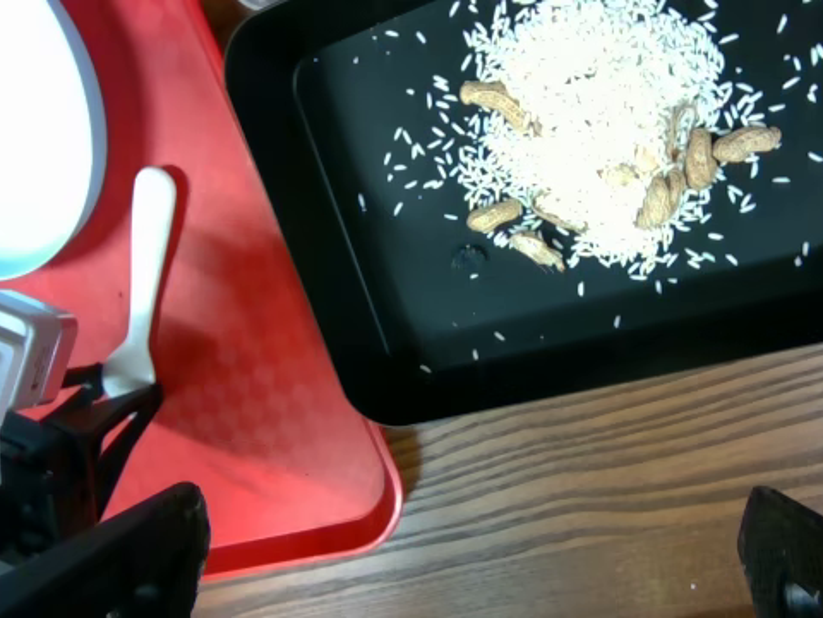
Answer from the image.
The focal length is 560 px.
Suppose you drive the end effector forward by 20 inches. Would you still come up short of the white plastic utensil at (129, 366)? Nope.
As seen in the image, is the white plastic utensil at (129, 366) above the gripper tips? Yep.
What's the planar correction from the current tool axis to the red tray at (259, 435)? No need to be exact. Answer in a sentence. To center the red tray at (259, 435) on the tool axis, the gripper moves 5 inches left and 5 inches down.
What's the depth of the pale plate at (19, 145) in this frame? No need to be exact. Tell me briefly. 12 inches or so.
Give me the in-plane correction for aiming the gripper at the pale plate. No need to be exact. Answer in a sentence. The offset is 10 inches left and 1 inch up.
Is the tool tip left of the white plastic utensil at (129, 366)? Nope.
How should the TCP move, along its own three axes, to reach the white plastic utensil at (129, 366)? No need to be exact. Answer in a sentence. The hand-frame displacement from the fingertips to the white plastic utensil at (129, 366) is 8 inches left, 4 inches down and 8 inches forward.
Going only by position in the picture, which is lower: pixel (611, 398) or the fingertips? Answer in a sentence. The fingertips are lower in the picture.
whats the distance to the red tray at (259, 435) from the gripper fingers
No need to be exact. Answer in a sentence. The gap is 10 inches.
